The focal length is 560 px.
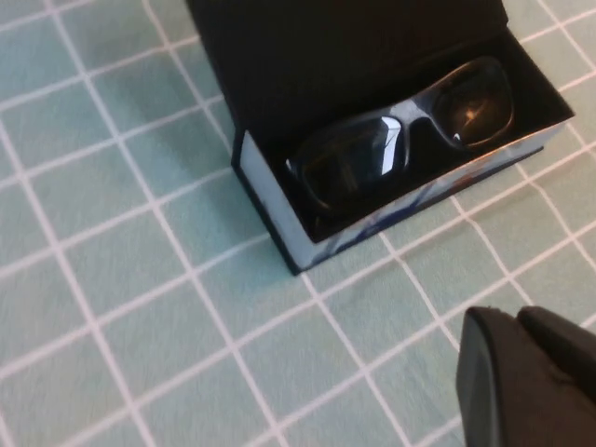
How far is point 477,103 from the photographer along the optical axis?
287mm

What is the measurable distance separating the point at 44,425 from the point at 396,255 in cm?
18.1

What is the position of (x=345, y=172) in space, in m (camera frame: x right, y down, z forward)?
(0.024, -0.028, 0.265)

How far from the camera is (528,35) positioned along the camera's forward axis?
14.55 inches

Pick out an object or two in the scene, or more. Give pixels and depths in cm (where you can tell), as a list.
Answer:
- glasses (364, 149)
- case (265, 191): 26.9 cm

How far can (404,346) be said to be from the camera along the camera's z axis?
0.902ft

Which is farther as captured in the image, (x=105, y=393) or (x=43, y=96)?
(x=43, y=96)

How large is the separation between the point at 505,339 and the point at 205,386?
0.603 feet

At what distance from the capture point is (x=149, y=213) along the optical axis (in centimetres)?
28.2

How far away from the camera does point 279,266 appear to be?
0.281m

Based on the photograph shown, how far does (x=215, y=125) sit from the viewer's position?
0.308m

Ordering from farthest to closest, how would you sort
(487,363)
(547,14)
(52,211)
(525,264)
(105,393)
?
(547,14) → (525,264) → (52,211) → (105,393) → (487,363)

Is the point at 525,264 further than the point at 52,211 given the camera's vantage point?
Yes

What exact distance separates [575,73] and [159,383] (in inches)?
12.38

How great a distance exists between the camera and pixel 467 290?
29.2cm

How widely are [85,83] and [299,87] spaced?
12.4cm

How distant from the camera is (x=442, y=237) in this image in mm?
302

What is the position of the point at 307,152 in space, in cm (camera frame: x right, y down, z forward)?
(0.6, -3.8, 26.6)
